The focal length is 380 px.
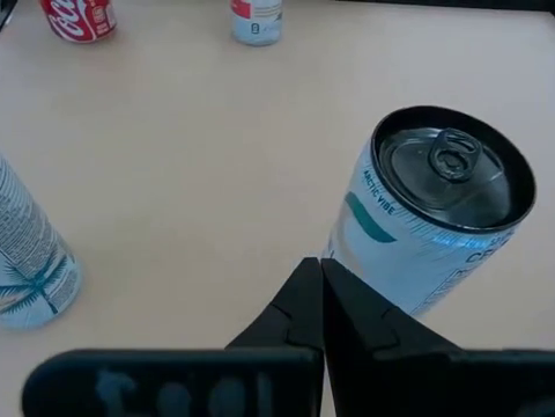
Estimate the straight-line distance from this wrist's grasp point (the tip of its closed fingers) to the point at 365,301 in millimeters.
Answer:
33

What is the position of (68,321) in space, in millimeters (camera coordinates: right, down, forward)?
(-132, 72, 239)

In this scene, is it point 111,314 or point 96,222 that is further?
point 96,222

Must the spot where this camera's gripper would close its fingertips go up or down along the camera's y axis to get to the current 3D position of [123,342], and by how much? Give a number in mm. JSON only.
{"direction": "down", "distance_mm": 64}

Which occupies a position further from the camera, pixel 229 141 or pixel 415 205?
pixel 229 141

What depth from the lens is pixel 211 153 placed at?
0.34m

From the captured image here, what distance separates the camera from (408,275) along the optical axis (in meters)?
0.13

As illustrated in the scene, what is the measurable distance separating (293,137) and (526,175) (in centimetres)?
25.1

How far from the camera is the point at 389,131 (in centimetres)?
13.3

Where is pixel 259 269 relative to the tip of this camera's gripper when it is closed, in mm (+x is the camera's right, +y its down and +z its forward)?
(-26, 25, 163)

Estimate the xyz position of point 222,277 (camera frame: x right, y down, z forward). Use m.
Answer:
(-0.039, 0.049, 0.266)

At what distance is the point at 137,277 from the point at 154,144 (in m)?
0.13

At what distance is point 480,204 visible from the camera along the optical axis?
11.7cm

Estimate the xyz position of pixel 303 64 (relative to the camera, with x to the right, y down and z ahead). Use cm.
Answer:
(3.0, -16.6, 43.1)

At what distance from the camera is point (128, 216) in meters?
0.29

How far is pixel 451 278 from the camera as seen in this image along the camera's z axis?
12.6 cm

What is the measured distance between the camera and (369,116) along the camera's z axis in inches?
15.13

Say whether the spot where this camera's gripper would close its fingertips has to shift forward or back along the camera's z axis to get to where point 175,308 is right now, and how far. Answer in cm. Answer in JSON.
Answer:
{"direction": "forward", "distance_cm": 14.1}

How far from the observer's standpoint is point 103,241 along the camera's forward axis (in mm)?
277

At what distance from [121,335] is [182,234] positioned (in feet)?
0.27

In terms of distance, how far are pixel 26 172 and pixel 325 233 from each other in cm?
25.0

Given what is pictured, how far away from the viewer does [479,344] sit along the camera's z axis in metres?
0.25

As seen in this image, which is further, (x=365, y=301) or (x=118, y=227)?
(x=118, y=227)

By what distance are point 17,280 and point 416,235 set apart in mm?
193

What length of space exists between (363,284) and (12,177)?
0.17 metres

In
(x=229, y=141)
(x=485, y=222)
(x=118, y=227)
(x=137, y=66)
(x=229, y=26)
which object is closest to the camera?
(x=485, y=222)

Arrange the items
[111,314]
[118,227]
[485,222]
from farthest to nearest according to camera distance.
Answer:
[118,227] → [111,314] → [485,222]
